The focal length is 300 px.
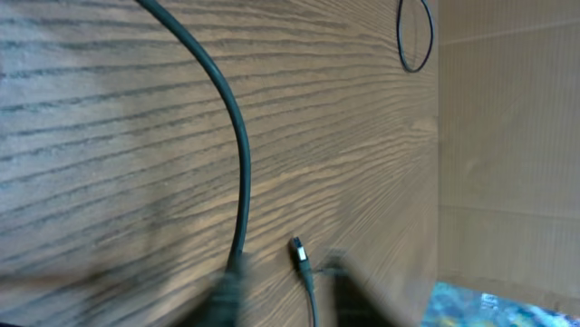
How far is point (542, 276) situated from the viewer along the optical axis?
2.115 ft

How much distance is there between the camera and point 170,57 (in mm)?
138

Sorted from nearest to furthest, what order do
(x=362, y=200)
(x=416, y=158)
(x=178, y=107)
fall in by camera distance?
(x=178, y=107) → (x=362, y=200) → (x=416, y=158)

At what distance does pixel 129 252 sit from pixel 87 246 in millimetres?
17

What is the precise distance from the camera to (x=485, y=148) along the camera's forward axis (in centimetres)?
66.2

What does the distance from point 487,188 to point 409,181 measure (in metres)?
0.310

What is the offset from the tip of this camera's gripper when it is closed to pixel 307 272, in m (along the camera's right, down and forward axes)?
(0.014, 0.052, 0.138)

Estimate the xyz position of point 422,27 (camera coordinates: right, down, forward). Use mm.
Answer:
(242, -251, 538)

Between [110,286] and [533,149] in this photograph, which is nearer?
[110,286]

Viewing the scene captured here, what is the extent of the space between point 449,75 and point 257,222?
66.5 cm

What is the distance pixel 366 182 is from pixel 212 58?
236 millimetres

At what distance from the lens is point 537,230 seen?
63.3 cm

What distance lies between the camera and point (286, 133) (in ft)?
0.698

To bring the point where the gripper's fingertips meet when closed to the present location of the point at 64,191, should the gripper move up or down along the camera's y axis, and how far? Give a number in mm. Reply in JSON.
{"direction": "up", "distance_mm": 24}

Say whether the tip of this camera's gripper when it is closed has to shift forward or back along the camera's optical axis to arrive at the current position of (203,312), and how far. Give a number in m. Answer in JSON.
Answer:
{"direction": "back", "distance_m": 0.036}

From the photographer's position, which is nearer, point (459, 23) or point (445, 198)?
point (459, 23)

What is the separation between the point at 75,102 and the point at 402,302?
54.2 centimetres

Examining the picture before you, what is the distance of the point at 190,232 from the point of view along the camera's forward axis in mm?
150

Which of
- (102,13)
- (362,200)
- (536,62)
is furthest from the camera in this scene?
(536,62)

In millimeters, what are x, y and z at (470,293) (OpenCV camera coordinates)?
(463, 333, 751)

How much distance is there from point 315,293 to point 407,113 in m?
0.333

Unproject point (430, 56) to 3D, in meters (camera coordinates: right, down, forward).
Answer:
(0.288, -0.220, 0.602)

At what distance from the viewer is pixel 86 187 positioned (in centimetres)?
11.2

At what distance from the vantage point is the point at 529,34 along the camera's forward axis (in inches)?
22.93

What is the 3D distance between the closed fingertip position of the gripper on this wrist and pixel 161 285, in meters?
0.078

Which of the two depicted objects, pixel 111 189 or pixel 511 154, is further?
pixel 511 154

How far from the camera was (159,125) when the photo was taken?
135 millimetres
